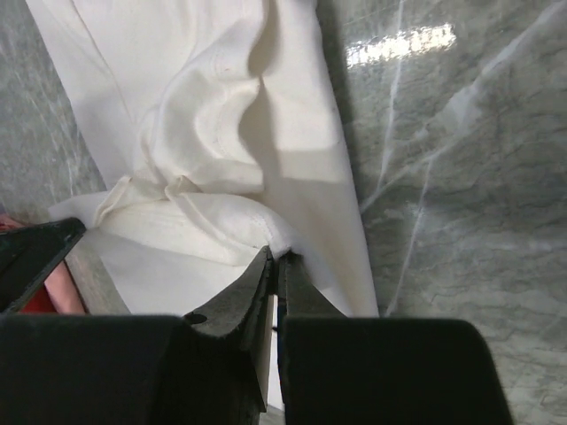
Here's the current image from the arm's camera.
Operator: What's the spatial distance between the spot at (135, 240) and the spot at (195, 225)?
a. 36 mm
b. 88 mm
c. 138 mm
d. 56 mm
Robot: b. 88 mm
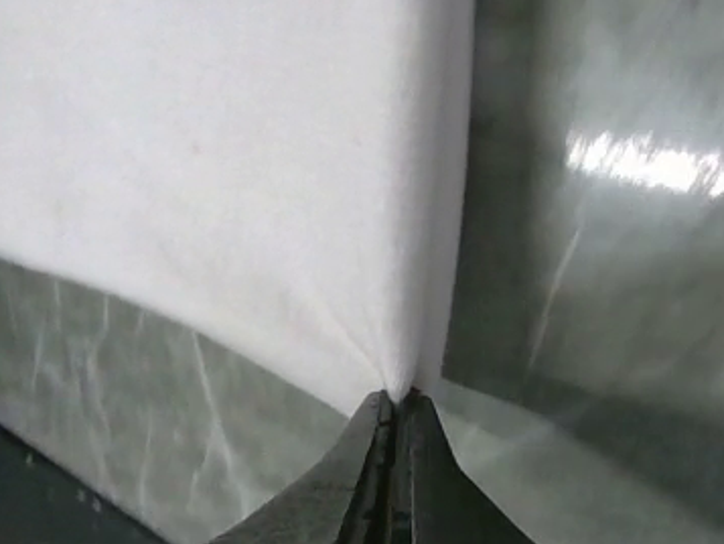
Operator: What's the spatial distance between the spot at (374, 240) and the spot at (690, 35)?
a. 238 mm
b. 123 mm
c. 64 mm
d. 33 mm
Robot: c. 64 mm
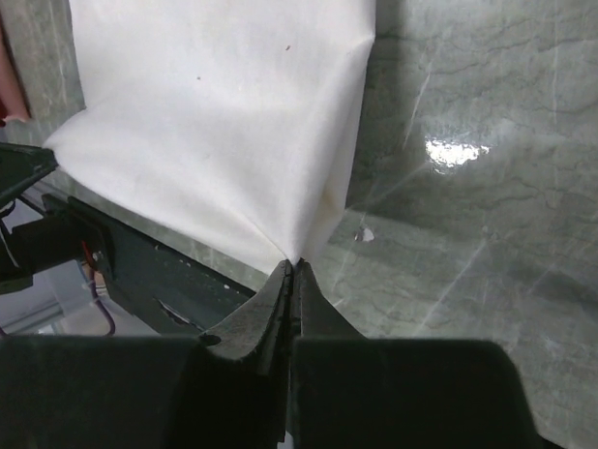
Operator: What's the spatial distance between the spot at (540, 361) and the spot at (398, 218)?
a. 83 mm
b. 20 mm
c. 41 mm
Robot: a. 83 mm
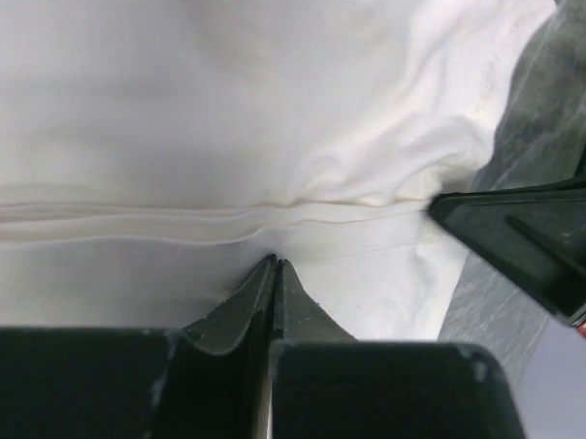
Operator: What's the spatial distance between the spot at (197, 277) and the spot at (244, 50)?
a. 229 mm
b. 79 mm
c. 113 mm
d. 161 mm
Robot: b. 79 mm
